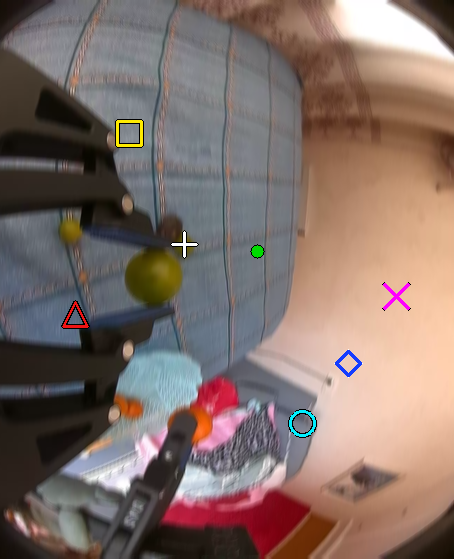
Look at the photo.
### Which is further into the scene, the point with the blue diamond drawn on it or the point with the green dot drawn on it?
the point with the blue diamond drawn on it

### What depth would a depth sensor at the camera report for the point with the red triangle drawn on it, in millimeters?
232 mm

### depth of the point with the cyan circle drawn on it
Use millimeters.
1247 mm

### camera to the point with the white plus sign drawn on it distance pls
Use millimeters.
311 mm

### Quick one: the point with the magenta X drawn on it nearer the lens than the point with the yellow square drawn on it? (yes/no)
no

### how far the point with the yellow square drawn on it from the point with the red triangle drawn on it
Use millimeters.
247 mm

